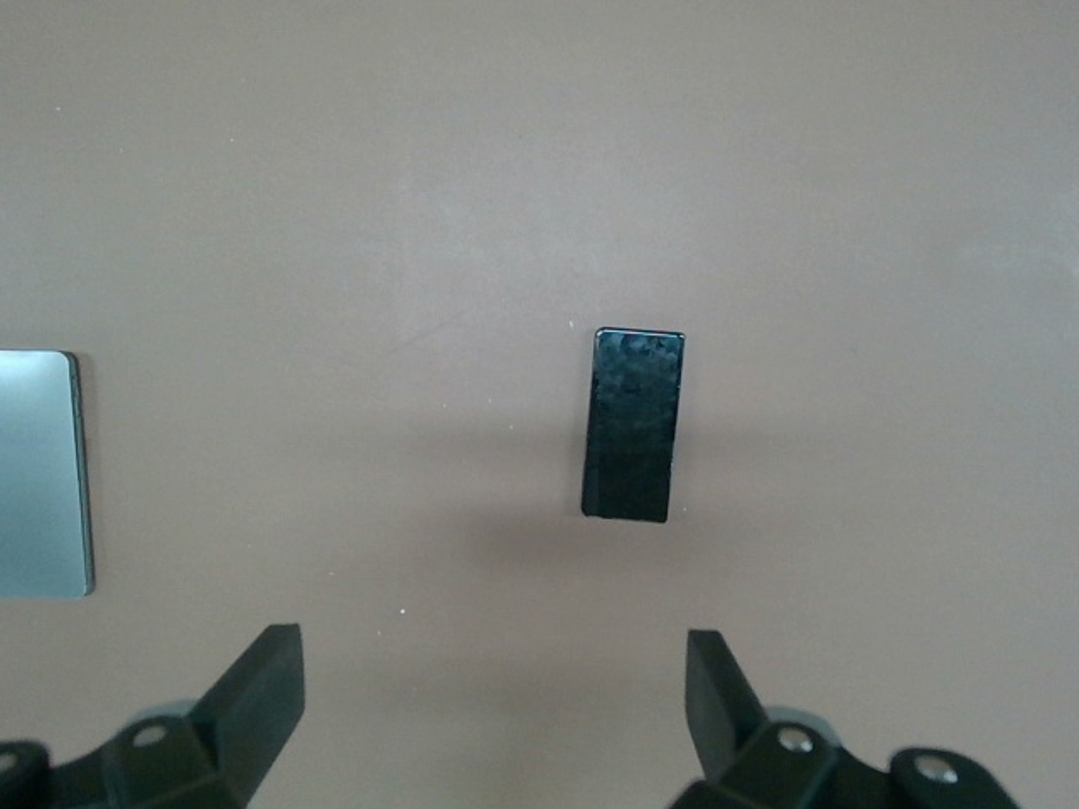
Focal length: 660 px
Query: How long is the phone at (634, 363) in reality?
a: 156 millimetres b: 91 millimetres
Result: a: 156 millimetres
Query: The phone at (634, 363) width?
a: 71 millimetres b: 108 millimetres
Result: a: 71 millimetres
